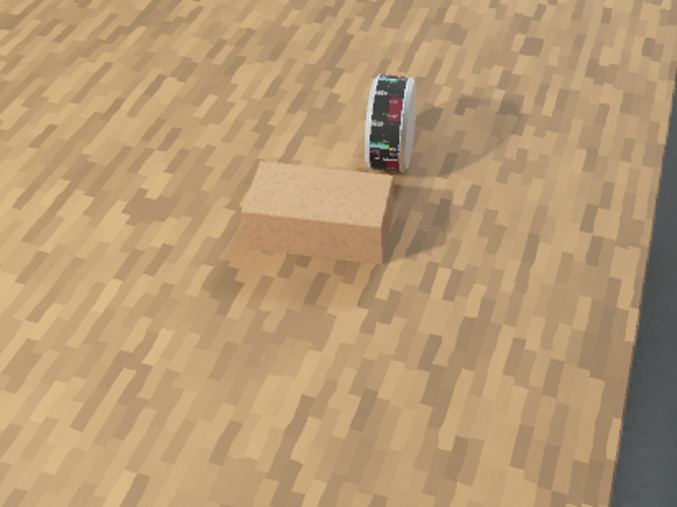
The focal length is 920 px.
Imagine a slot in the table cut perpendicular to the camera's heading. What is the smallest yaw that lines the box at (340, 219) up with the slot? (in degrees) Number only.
11
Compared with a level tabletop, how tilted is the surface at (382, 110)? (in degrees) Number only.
36
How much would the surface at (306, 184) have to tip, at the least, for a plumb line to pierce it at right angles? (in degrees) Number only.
0
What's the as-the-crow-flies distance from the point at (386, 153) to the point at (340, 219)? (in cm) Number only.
8.5
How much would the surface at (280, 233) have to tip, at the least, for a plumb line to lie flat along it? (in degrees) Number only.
0
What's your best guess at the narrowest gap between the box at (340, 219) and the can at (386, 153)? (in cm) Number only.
2.5
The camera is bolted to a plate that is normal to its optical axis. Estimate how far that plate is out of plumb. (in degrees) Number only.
48
